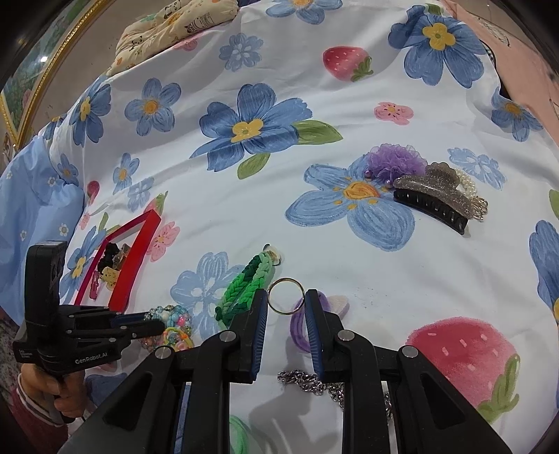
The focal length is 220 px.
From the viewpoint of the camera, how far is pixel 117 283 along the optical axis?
0.237 metres

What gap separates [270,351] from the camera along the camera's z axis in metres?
0.155

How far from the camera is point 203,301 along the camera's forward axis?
0.209 metres

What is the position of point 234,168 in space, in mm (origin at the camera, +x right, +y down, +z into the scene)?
(-84, -121, 347)

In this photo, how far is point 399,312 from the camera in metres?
0.141

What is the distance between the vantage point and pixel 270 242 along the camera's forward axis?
227mm

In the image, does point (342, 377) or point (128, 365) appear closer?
point (342, 377)

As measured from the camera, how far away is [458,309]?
0.122 metres

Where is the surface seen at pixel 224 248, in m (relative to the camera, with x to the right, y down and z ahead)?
(-0.069, 0.010, 0.244)

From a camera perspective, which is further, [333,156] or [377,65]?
[377,65]

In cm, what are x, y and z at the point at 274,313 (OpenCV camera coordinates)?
(-0.8, 6.2, 17.6)

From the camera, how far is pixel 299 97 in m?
0.406

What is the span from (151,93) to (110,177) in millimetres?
323

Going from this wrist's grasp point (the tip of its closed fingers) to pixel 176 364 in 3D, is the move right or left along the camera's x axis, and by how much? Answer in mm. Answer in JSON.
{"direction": "left", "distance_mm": 40}

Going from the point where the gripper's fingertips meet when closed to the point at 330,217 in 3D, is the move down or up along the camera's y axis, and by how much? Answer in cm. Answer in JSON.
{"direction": "up", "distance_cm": 6.0}

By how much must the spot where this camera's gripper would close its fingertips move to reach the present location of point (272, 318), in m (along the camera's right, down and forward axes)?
(-0.011, 0.030, 0.044)

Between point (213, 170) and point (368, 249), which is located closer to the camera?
point (368, 249)

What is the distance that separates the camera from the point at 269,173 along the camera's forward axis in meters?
0.310

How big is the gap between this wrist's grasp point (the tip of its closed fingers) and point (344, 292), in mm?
62

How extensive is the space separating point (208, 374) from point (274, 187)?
258mm

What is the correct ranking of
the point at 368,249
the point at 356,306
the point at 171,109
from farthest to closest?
the point at 171,109 → the point at 368,249 → the point at 356,306

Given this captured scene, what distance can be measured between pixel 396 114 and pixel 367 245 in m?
0.311

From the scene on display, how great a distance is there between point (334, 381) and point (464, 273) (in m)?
0.154

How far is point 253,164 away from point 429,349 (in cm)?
33.8

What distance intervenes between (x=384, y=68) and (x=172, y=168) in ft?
1.743

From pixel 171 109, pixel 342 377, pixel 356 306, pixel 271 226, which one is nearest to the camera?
pixel 342 377

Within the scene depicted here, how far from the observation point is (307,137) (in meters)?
0.348
